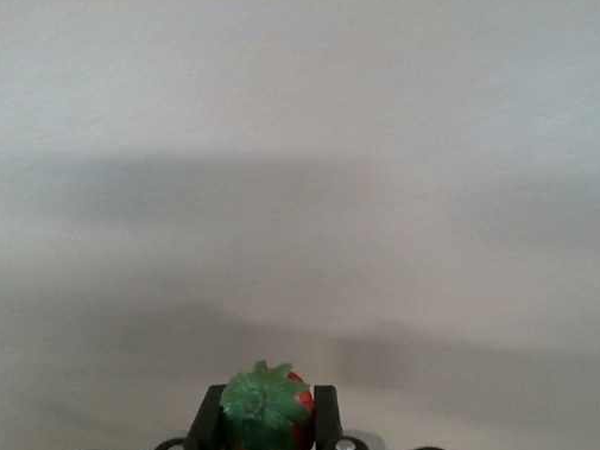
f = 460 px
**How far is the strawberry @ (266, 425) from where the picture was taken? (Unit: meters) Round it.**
About 0.13 m.

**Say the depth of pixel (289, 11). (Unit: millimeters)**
About 198 mm.

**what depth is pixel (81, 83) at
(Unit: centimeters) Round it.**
About 22 cm.

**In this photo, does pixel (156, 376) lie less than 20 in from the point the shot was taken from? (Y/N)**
Y.

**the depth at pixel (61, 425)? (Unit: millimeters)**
About 251 mm.

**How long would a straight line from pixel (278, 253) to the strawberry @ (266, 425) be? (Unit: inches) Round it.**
About 4 in.

